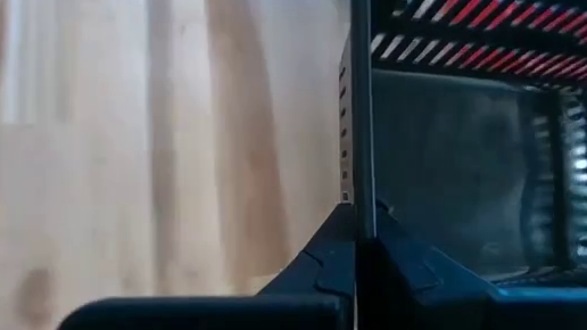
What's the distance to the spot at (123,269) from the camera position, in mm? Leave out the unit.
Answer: 235
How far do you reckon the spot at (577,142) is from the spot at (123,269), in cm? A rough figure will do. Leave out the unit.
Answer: 28
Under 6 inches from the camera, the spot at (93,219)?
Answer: No.
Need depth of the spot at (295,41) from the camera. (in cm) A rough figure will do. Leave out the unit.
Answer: 29
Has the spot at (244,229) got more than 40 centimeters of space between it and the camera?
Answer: No.
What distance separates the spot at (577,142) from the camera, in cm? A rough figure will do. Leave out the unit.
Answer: 19
